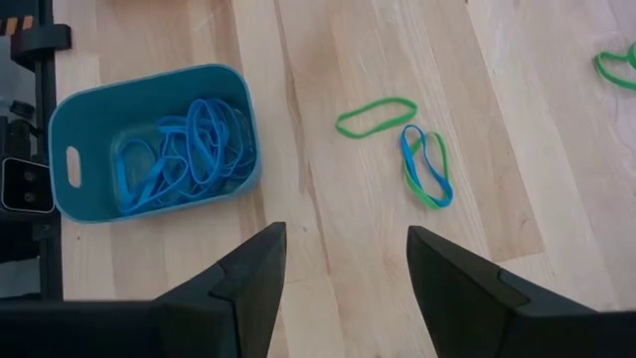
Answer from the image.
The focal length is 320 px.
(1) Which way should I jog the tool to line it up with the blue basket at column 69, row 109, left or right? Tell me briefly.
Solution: The blue basket? left.
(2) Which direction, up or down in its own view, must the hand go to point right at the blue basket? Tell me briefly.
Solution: Up, in its own frame.
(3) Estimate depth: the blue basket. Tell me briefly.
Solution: Approximately 24.5 cm.
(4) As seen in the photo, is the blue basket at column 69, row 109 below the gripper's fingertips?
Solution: No.
